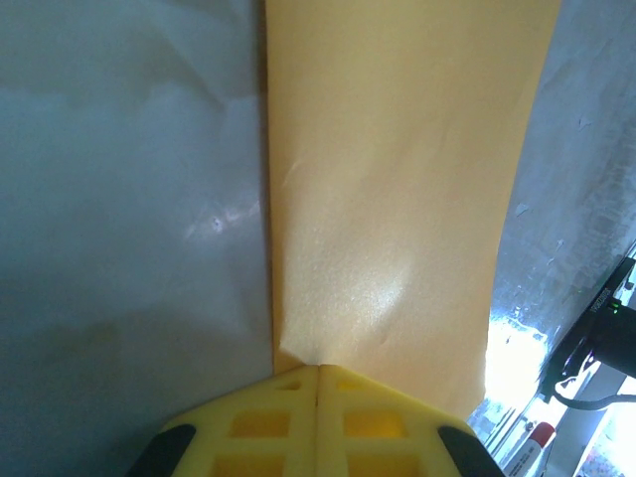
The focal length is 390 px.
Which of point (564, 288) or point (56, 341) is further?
point (564, 288)

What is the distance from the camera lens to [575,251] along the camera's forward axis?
0.240m

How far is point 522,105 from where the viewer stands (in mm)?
113

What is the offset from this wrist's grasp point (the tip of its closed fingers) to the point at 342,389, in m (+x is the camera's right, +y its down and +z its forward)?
(0.005, -0.005, -0.015)

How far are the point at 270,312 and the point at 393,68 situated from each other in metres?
0.050

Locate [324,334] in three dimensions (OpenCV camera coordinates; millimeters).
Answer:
(3, 21, 87)

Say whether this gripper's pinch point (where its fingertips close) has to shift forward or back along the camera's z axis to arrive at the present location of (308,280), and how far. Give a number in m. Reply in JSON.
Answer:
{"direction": "back", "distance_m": 0.017}

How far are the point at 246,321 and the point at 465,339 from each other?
4.45 inches

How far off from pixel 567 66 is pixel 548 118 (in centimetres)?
1.7

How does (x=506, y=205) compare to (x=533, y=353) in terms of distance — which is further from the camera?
(x=533, y=353)

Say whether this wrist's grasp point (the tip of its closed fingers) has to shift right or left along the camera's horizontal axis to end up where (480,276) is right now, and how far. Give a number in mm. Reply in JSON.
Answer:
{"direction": "right", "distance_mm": 59}

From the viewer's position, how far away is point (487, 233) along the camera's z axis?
12.9 centimetres

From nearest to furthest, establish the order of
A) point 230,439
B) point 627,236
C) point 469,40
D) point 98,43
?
point 98,43 < point 230,439 < point 469,40 < point 627,236

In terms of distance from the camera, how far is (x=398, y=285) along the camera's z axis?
102mm

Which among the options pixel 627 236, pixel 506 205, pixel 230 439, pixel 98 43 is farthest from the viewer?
pixel 627 236

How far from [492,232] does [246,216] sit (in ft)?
0.328

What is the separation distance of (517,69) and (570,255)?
0.571ft

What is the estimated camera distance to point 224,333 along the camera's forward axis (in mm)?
67

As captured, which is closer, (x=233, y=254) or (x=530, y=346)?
(x=233, y=254)

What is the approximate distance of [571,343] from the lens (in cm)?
33.9

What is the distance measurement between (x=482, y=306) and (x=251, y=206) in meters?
0.122

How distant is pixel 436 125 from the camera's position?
88 millimetres

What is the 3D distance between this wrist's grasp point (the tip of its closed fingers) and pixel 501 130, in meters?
0.086

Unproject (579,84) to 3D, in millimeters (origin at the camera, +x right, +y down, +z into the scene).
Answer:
(97, -57, 139)

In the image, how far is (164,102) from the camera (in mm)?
47

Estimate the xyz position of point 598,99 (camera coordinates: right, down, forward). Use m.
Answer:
(0.120, -0.059, 0.161)

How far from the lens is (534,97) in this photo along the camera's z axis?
0.117m
